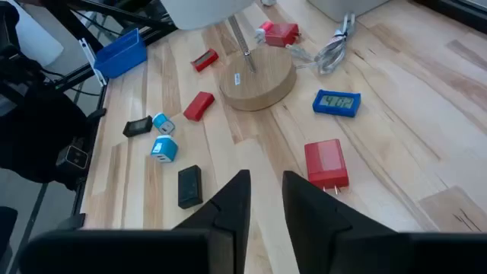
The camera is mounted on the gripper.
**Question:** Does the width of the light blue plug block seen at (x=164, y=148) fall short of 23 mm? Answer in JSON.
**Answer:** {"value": false}

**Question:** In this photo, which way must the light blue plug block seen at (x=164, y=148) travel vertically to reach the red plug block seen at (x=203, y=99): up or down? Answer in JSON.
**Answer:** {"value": "up"}

